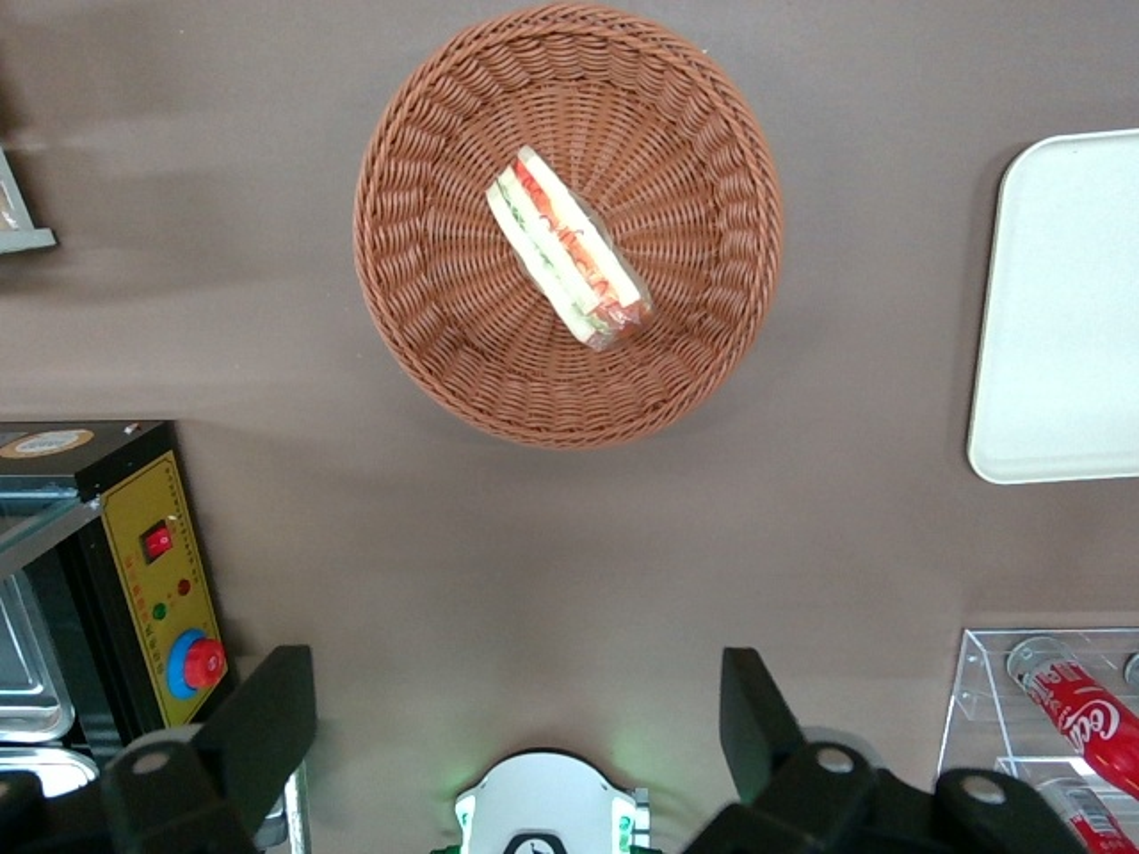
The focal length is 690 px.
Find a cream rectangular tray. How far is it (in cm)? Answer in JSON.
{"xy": [1068, 321], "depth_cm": 52.5}
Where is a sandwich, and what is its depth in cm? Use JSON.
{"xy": [570, 251], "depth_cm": 42.8}
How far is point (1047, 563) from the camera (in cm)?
60.2
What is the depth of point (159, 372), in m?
0.574
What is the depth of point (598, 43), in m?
0.431
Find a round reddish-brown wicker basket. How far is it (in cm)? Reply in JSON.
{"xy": [444, 338], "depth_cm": 52.8}
